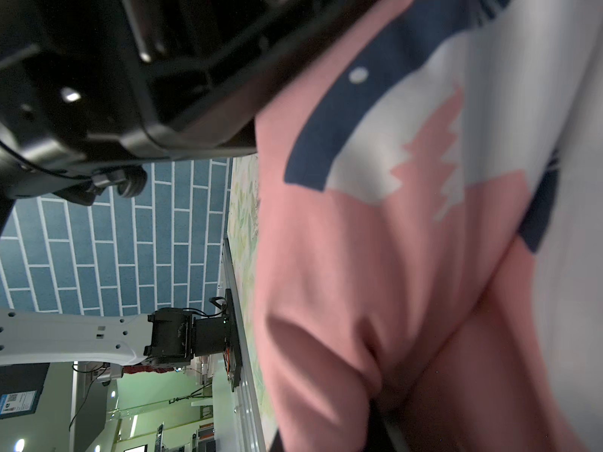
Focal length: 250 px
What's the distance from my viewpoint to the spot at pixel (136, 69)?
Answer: About 0.059m
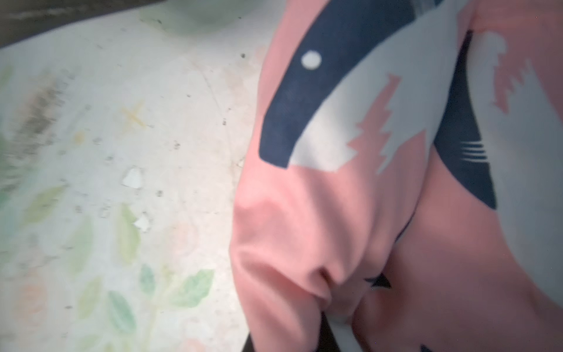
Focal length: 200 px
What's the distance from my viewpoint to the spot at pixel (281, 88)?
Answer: About 0.064m
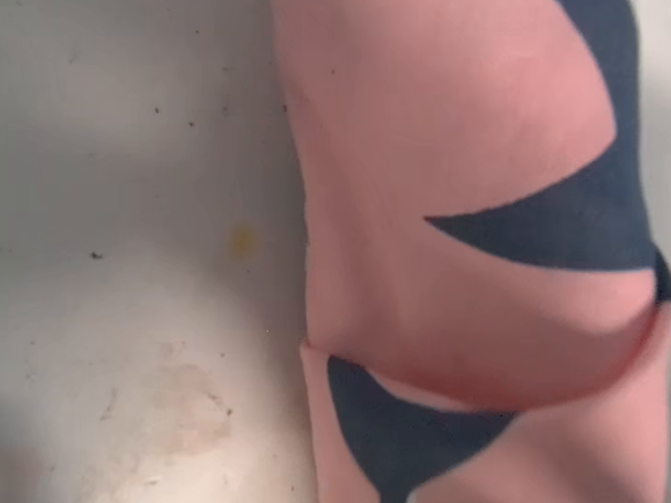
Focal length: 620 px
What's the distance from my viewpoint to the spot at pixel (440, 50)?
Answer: About 0.082m
